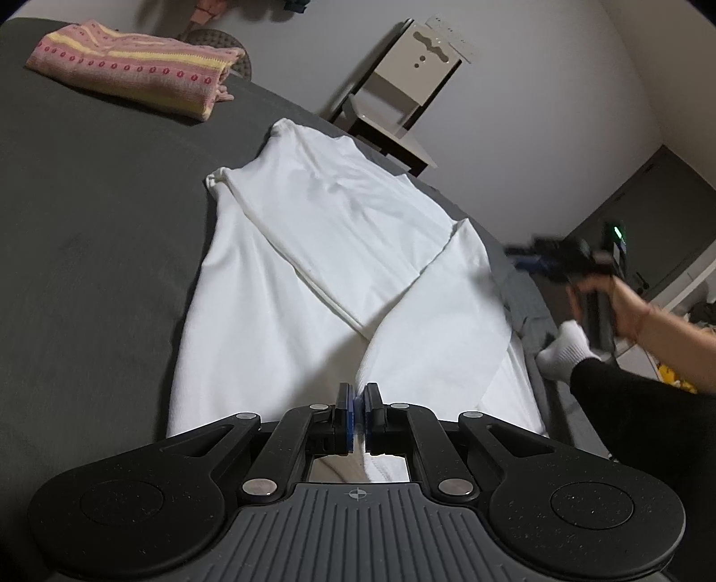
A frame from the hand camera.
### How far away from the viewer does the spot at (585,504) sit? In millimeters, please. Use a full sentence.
The spot at (585,504) is at a depth of 47 mm.

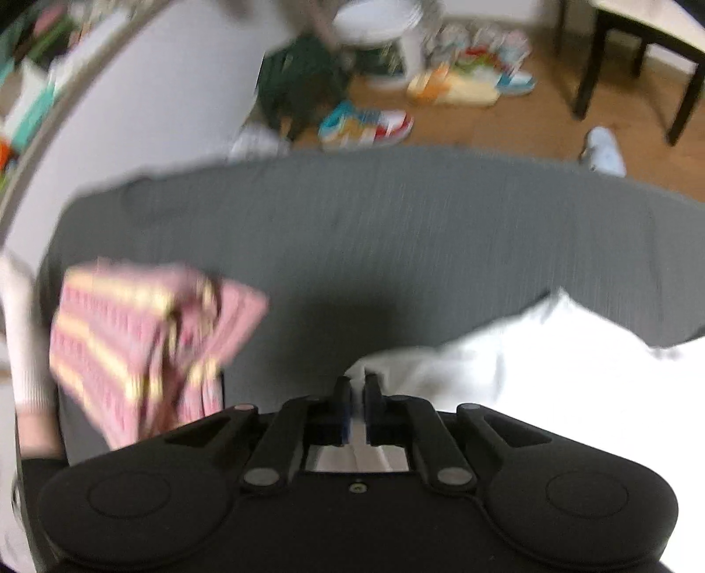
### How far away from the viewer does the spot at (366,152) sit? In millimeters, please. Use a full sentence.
The spot at (366,152) is at a depth of 229 mm.

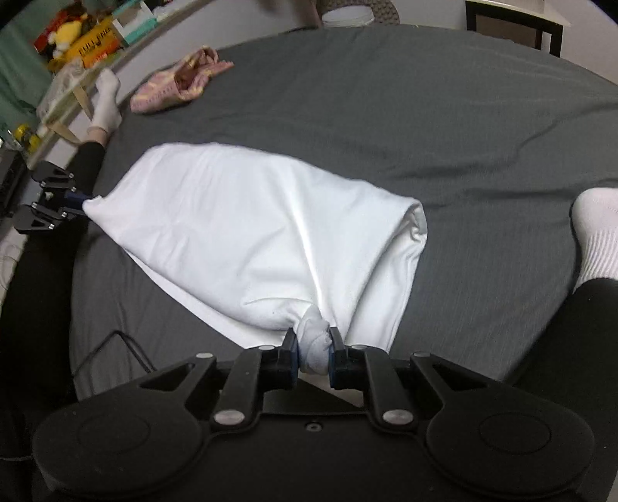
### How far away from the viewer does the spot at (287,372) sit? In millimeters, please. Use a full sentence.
The spot at (287,372) is at a depth of 100 mm.

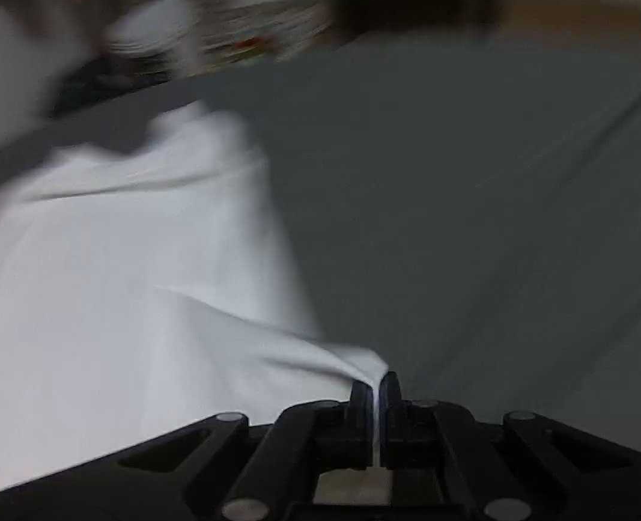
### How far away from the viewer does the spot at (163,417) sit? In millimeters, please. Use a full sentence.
The spot at (163,417) is at a depth of 224 mm.

